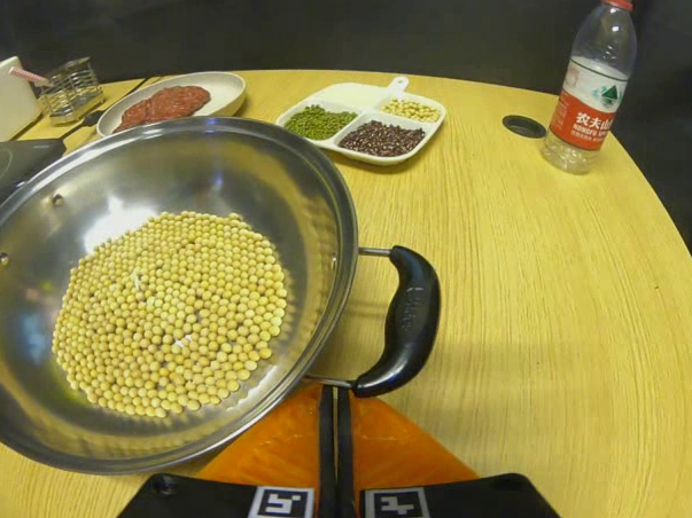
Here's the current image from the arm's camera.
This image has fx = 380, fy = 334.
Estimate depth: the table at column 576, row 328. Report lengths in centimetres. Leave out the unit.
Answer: 20.4
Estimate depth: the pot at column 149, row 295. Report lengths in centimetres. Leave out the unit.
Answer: 21.4
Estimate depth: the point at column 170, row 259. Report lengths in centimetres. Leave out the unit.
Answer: 23.4
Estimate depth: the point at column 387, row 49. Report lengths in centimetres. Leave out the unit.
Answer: 48.4
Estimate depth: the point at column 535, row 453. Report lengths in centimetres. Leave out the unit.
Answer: 15.2
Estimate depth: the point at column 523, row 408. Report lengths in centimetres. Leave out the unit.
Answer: 17.2
